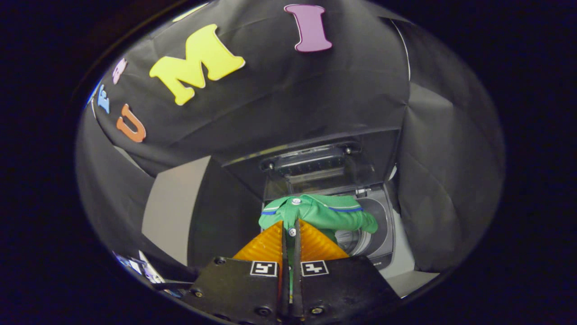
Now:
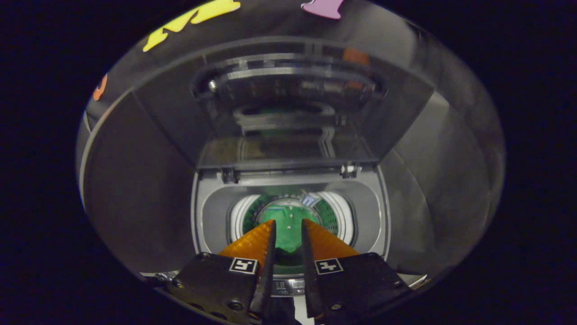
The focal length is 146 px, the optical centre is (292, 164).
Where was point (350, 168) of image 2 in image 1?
[361, 190]
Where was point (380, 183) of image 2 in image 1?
[386, 198]
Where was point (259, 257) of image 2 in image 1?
on the gripper
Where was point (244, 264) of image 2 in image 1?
on the gripper
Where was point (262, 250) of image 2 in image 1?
on the gripper
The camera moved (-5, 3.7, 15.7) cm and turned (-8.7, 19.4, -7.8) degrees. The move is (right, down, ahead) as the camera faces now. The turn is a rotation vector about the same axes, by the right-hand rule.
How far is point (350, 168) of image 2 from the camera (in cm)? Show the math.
Match in image 1: (361, 190)
Lens distortion: too large to triangulate
Depth ≈ 22.8 cm
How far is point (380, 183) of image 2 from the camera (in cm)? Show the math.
Match in image 1: (386, 198)
Lens distortion: too large to triangulate
Depth ≈ 22.4 cm
